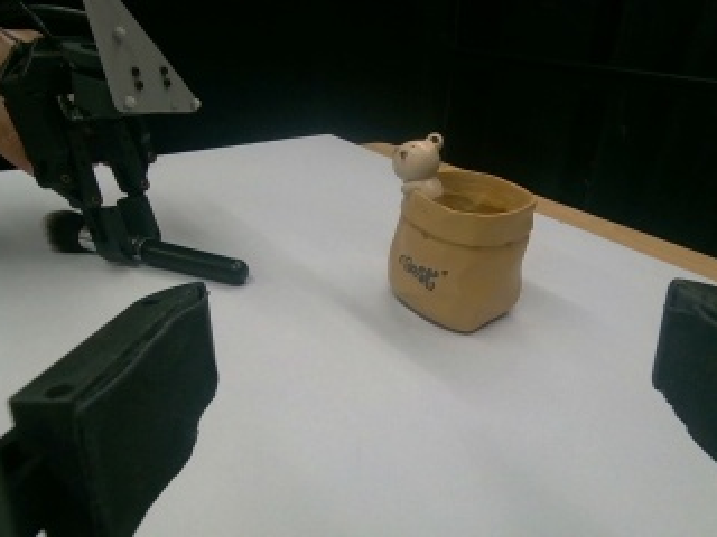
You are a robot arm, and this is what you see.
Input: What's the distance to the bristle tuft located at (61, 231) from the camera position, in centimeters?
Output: About 36.0 centimeters.
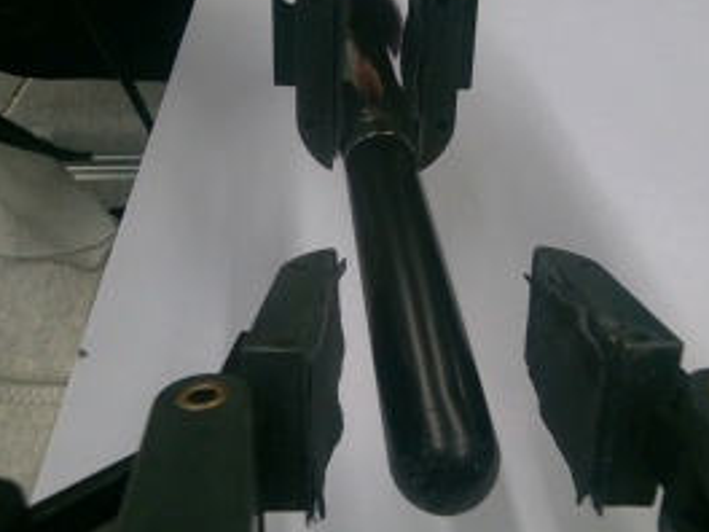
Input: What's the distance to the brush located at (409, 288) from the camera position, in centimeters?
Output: About 9.6 centimeters.
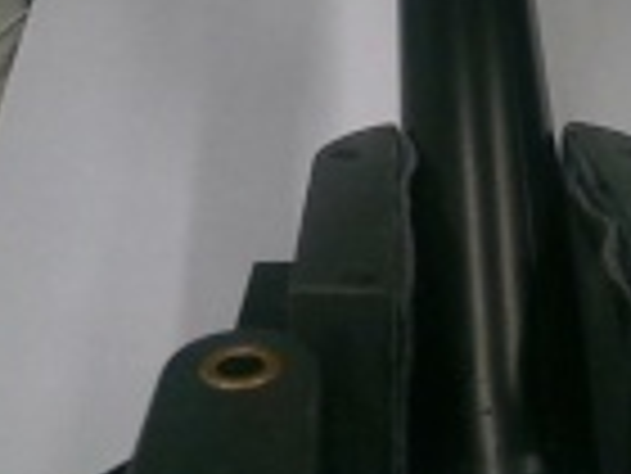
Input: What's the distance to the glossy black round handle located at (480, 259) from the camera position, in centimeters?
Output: About 8.6 centimeters.
